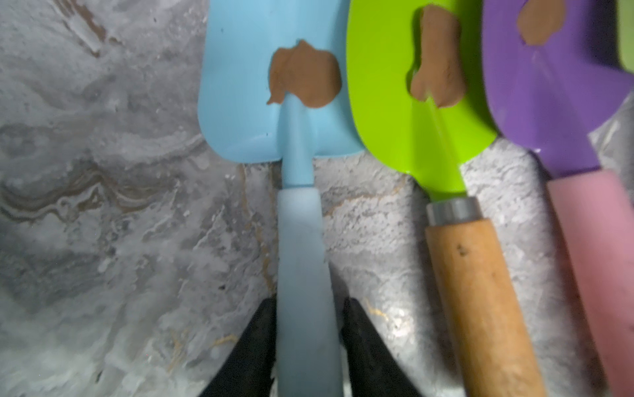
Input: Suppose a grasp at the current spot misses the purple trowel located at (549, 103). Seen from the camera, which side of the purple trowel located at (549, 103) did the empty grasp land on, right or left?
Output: left
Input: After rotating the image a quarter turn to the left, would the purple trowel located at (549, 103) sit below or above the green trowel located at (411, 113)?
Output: above
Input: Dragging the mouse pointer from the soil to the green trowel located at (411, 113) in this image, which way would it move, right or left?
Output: right
